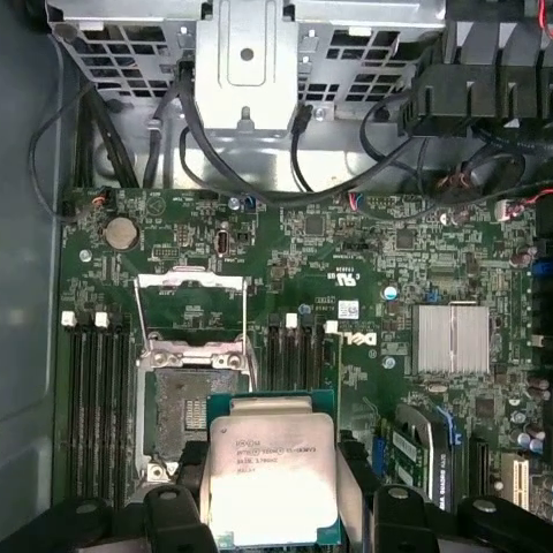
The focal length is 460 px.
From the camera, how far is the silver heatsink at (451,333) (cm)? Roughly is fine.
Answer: 28 cm
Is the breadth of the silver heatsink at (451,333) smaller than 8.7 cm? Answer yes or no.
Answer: yes
